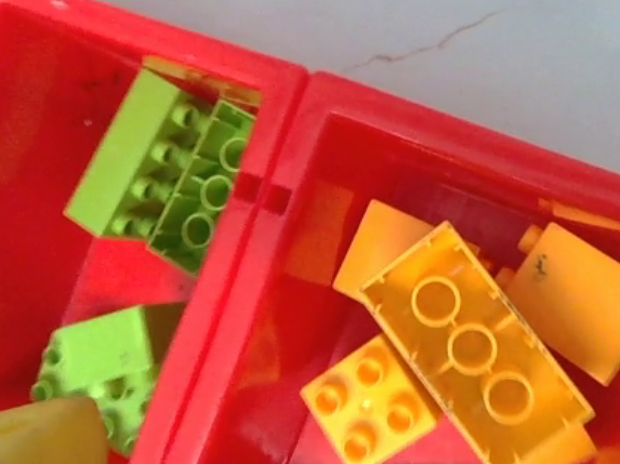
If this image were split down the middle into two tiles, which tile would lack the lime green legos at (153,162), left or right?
Right
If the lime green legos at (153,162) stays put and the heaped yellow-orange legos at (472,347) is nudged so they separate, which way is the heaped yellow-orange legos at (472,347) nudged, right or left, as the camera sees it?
Right
